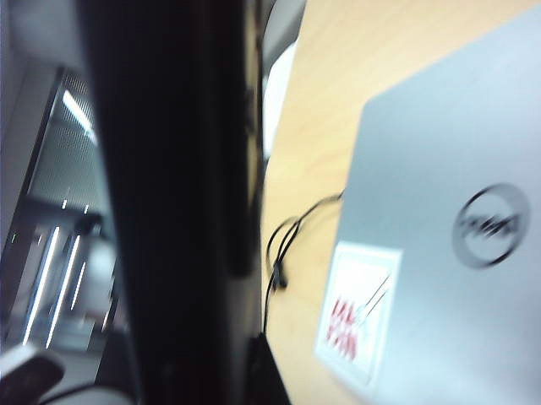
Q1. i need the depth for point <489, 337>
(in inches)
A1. 7.0 inches

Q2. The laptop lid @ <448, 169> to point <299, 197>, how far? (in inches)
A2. 11.8 inches

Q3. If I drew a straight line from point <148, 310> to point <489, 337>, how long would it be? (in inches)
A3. 6.8 inches

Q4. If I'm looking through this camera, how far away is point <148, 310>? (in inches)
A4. 2.4 inches

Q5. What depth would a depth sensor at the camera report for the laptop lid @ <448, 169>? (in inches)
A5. 9.0 inches

